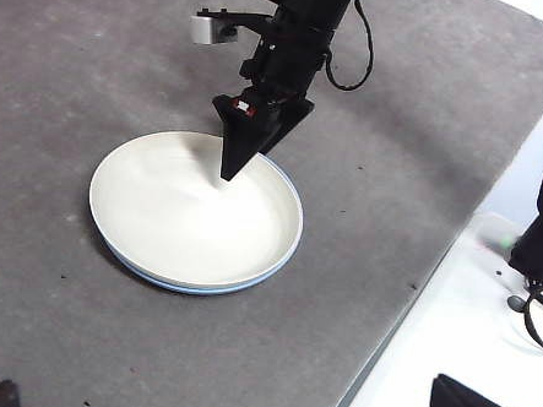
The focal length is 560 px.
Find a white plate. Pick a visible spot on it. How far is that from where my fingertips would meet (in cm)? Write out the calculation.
Where the fingertips would meet: pixel (232, 393), depth ≈ 12.3 cm
White plate: pixel (186, 228), depth ≈ 53.5 cm
Ahead = object depth − fingertip depth = 53.5 − 12.3 = 41.2 cm
Right of the fingertips ≈ -4.0 cm
Down from the fingertips ≈ -5.9 cm
Distance = √(ahead² + right² + down²) = √(41.2² + (-4.0)² + (-5.9)²) = 41.8 cm
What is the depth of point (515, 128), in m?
0.710
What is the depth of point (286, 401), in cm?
45.4
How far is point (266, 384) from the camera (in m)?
0.461
